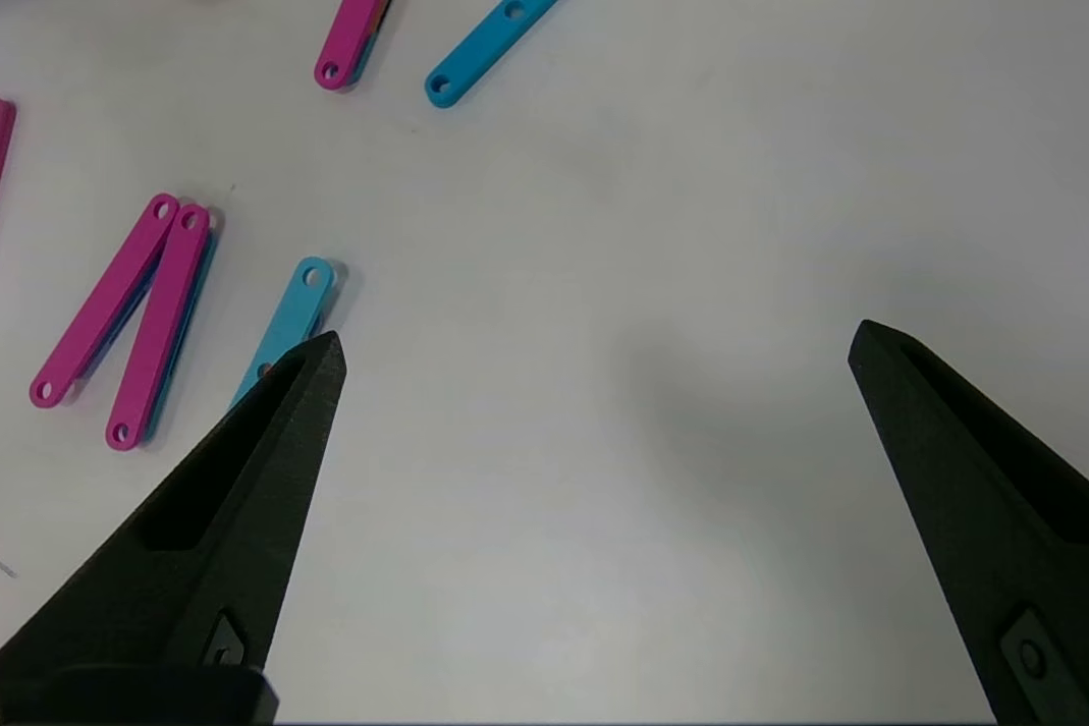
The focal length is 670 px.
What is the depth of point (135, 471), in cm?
33.2
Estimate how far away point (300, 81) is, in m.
0.352
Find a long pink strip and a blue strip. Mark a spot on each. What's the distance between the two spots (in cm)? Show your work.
Long pink strip: at (186, 242), depth ≈ 33.5 cm
Blue strip: at (467, 62), depth ≈ 31.9 cm
Difference in the image plane ≈ 16.7 cm
Depth difference = 33.5 − 31.9 = 1.6 cm
Total distance = √(difference in the image plane² + depth difference²) = √(16.7² + 1.6²) = 16.8 cm
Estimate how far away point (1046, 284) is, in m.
0.249
